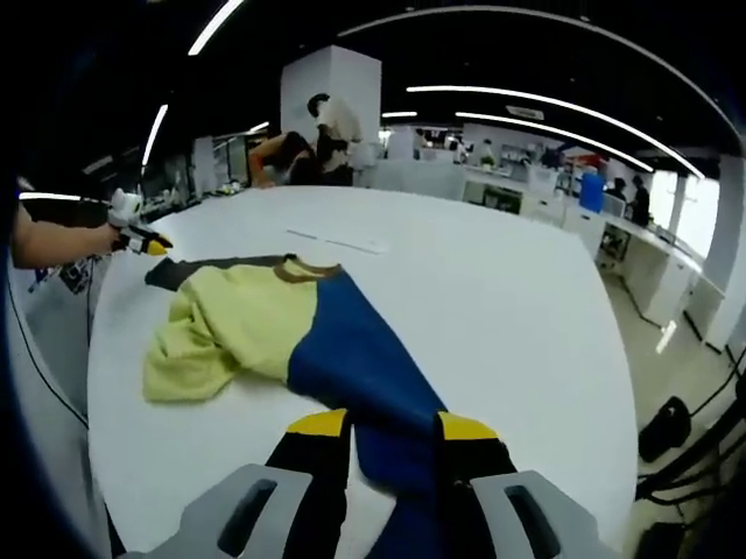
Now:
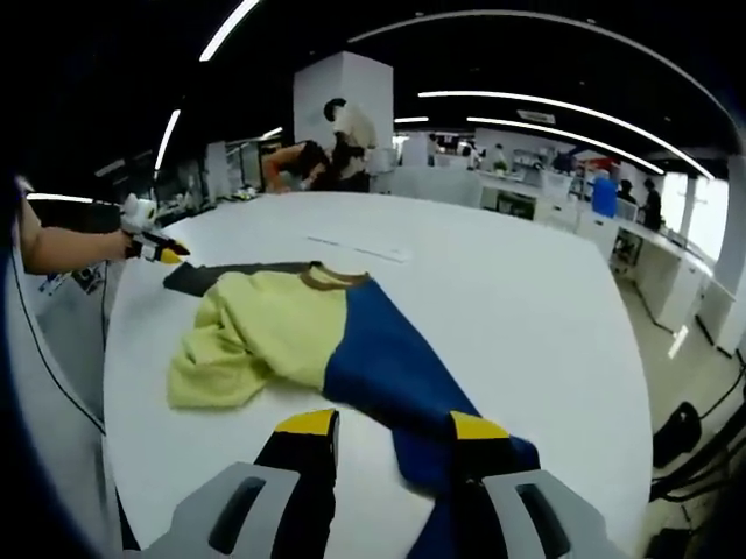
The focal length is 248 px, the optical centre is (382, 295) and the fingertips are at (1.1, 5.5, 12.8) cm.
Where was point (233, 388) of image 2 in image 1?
[203, 381]
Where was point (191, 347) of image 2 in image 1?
[165, 341]
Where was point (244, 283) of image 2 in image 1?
[217, 277]
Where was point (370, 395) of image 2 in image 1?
[335, 389]
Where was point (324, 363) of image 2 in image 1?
[288, 355]
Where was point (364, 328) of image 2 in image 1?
[332, 321]
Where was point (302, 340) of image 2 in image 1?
[270, 333]
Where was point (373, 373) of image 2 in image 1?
[340, 366]
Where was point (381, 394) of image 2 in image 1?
[348, 388]
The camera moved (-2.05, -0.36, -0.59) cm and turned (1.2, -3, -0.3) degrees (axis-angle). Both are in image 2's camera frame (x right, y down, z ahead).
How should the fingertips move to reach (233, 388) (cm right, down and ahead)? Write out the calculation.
In image 1: (203, 381)
Lens distortion: too large to triangulate
Depth by eye ≈ 20.3 cm
Right of the camera ≈ -14.9 cm
Down from the camera ≈ 9.3 cm
From the fingertips = (right, down, depth) − fingertips = (-14.9, 9.3, 20.3) − (1.1, 5.5, 12.8) = (-16.0, 3.8, 7.5) cm
Between the fingers? no
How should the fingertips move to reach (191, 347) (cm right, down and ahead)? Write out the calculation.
In image 1: (165, 341)
Lens distortion: too large to triangulate
Depth by eye ≈ 20.3 cm
Right of the camera ≈ -20.5 cm
Down from the camera ≈ 5.5 cm
From the fingertips = (right, down, depth) − fingertips = (-20.5, 5.5, 20.3) − (1.1, 5.5, 12.8) = (-21.6, 0.0, 7.5) cm
Between the fingers? no
